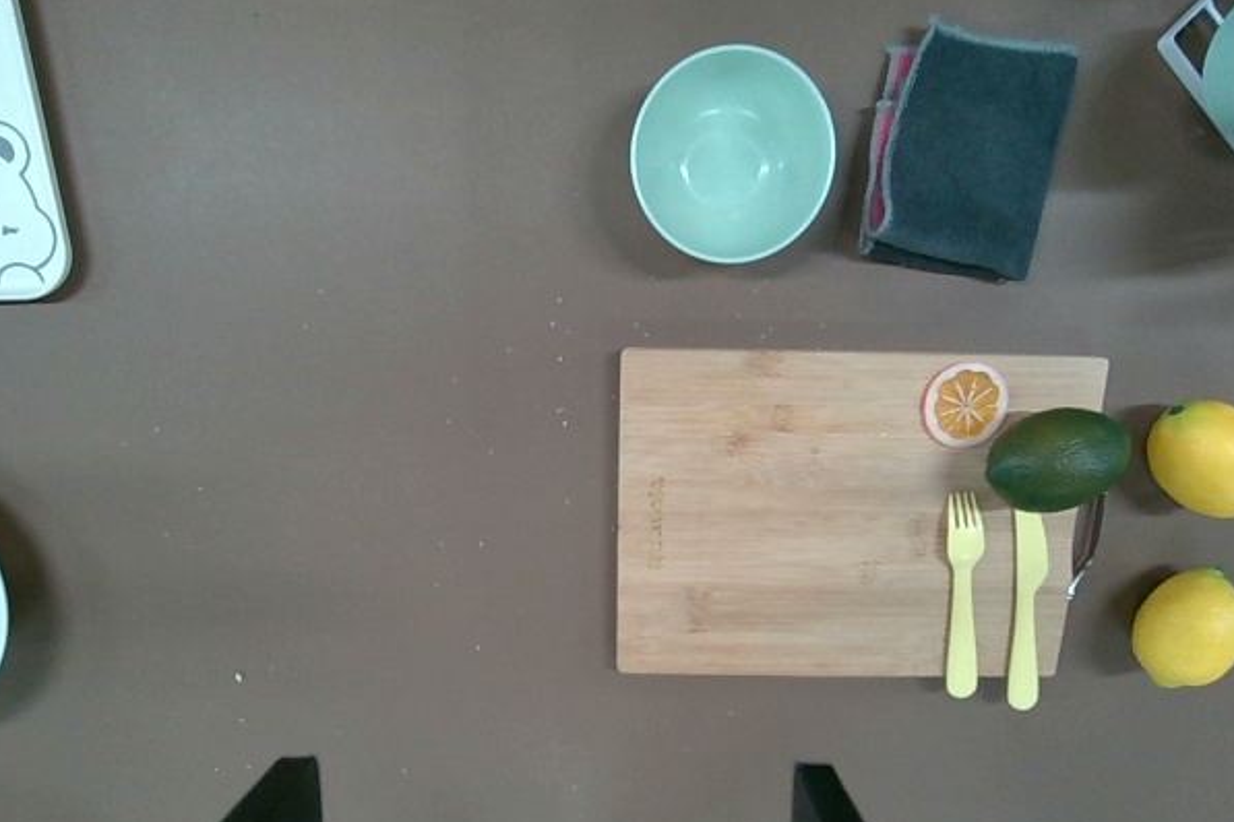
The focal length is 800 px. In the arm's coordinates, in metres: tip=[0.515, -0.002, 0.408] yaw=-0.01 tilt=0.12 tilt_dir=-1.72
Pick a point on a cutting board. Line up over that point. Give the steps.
Cutting board: at (784, 478)
Where the gripper would land: (604, 440)
Offset right in the image ≈ 0.124 m
Offset up in the image ≈ -0.026 m
Image right, in the arm's axes = (cos(yaw), sin(yaw)) = (cos(-0.01), sin(-0.01)) = (1.000, -0.010)
Image up, in the arm's axes = (-sin(yaw), cos(yaw)) = (0.010, 1.000)
Move = offset right * image right + offset up * image up = 0.124 * (1.000, -0.010) + (-0.026) * (0.010, 1.000) = (0.124, -0.027) m
Target = tip + move = (0.515, -0.002) + (0.124, -0.027) = (0.639, -0.029) m
Length of the move = sqrt(0.124^2 + (-0.027)^2) = 0.127 m
Lined up to begin with (within 0.02 m)? 0.127 >= 0.02, so no
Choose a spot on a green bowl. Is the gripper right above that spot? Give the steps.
Green bowl: at (732, 145)
Where the gripper would land: (604, 440)
Offset right in the image ≈ 0.084 m
Offset up in the image ≈ 0.189 m
Image right, in the arm's axes = (cos(yaw), sin(yaw)) = (cos(-0.01), sin(-0.01)) = (1.000, -0.010)
Image up, in the arm's axes = (-sin(yaw), cos(yaw)) = (0.010, 1.000)
Move = offset right * image right + offset up * image up = 0.084 * (1.000, -0.010) + 0.189 * (0.010, 1.000) = (0.086, 0.188) m
Target = tip + move = (0.515, -0.002) + (0.086, 0.188) = (0.601, 0.186) m
Length of the move = sqrt(0.086^2 + 0.188^2) = 0.207 m
Lined up (within 0.02 m)? 0.207 >= 0.02, so no
